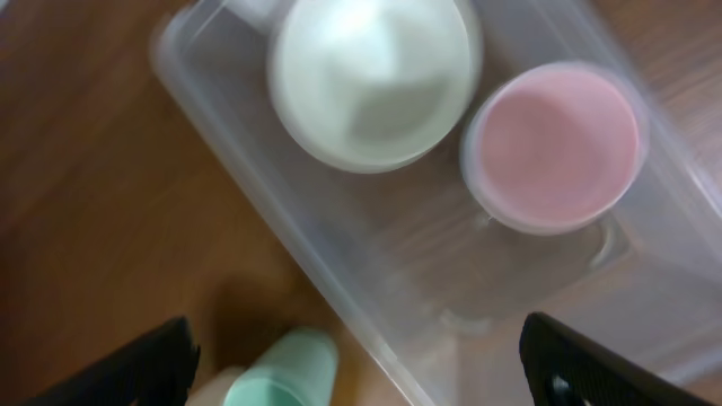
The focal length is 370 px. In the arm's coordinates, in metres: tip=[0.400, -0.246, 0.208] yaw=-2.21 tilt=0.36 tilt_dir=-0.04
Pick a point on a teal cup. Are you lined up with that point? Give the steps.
Teal cup: at (289, 378)
Where the gripper would land: (415, 204)
Gap right in the image ≈ -0.078 m
Gap up in the image ≈ -0.114 m
Image right, in the arm's axes = (cos(yaw), sin(yaw)) = (cos(-2.21), sin(-2.21)) = (-0.597, -0.803)
Image up, in the arm's axes = (-sin(yaw), cos(yaw)) = (0.803, -0.597)
Move = gap right · image right + gap up · image up = -0.078 · (-0.597, -0.803) + (-0.114) · (0.803, -0.597) = (-0.045, 0.131) m
Target = tip + move = (0.400, -0.246) + (-0.045, 0.131) = (0.355, -0.115) m
Length of the move = √((-0.045)² + 0.131²) = 0.139 m
Lined up (within 0.02 m)? 0.139 ≥ 0.02, so no
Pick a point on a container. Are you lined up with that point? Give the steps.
Container: at (432, 280)
Where the gripper would land: (415, 204)
Gap right in the image ≈ 0.016 m
Gap up in the image ≈ -0.064 m
Image right, in the arm's axes = (cos(yaw), sin(yaw)) = (cos(-2.21), sin(-2.21)) = (-0.597, -0.803)
Image up, in the arm's axes = (-sin(yaw), cos(yaw)) = (0.803, -0.597)
Move = gap right · image right + gap up · image up = 0.016 · (-0.597, -0.803) + (-0.064) · (0.803, -0.597) = (-0.061, 0.025) m
Target = tip + move = (0.400, -0.246) + (-0.061, 0.025) = (0.339, -0.221) m
Length of the move = √((-0.061)² + 0.025²) = 0.066 m
Lined up (within 0.02 m)? 0.066 ≥ 0.02, so no
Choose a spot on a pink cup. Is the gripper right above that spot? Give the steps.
Pink cup: at (555, 144)
Where the gripper would land: (415, 204)
Gap right in the image ≈ 0.077 m
Gap up in the image ≈ 0.050 m
Image right, in the arm's axes = (cos(yaw), sin(yaw)) = (cos(-2.21), sin(-2.21)) = (-0.597, -0.803)
Image up, in the arm's axes = (-sin(yaw), cos(yaw)) = (0.803, -0.597)
Move = gap right · image right + gap up · image up = 0.077 · (-0.597, -0.803) + 0.050 · (0.803, -0.597) = (-0.006, -0.092) m
Target = tip + move = (0.400, -0.246) + (-0.006, -0.092) = (0.394, -0.338) m
Length of the move = √((-0.006)² + (-0.092)²) = 0.092 m
Lined up (within 0.02 m)? 0.092 ≥ 0.02, so no
